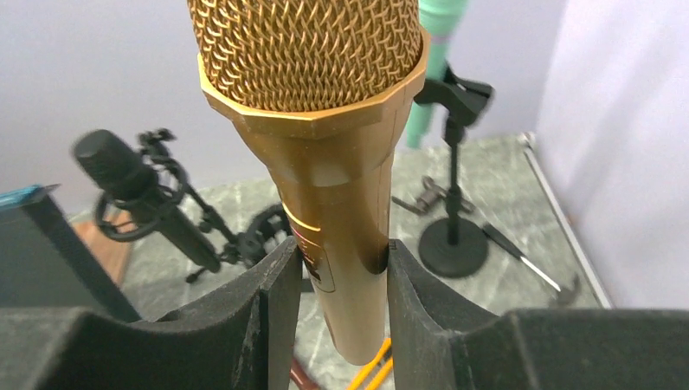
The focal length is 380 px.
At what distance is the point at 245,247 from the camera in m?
0.372

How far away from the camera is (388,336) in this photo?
1.690ft

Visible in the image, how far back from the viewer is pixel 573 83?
1.803ft

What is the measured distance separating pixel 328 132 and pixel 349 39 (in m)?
0.018

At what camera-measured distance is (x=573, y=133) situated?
0.576m

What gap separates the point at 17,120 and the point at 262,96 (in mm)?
818

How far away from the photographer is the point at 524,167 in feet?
2.201

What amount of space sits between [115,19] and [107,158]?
0.333 m

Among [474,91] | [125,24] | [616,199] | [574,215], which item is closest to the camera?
[474,91]

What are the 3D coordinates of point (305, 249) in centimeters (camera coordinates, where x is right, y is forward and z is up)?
(-1.3, 12.7, -1.8)

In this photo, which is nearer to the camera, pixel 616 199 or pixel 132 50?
pixel 616 199

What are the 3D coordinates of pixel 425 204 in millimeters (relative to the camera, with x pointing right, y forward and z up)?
(139, 639, -17)

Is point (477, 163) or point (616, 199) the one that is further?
point (477, 163)

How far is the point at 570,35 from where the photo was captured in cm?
53.7

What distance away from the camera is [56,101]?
64.5cm

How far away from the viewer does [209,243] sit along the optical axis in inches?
18.57

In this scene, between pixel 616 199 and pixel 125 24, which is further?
pixel 125 24

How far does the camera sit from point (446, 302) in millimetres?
81

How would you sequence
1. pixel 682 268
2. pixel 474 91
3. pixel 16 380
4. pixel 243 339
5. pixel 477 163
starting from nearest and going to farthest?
pixel 16 380
pixel 243 339
pixel 474 91
pixel 682 268
pixel 477 163

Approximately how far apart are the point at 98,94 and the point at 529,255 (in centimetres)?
74.7

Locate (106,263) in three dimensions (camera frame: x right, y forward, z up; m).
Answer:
(-0.444, 0.713, -0.129)

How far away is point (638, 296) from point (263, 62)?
59.0 centimetres

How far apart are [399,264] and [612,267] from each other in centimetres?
56.1
